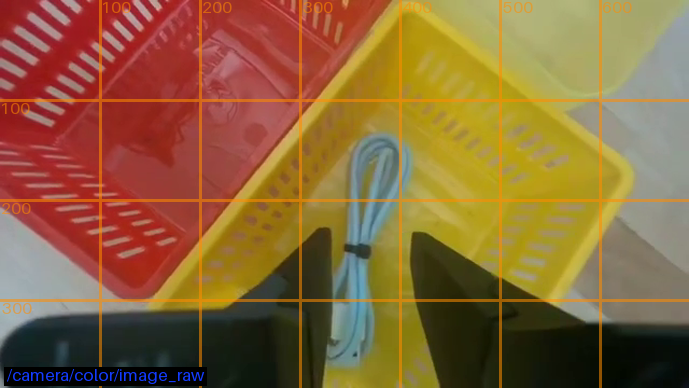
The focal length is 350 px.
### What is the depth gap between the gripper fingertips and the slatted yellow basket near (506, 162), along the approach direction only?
72 mm.

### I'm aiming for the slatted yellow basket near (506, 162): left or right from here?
Right.

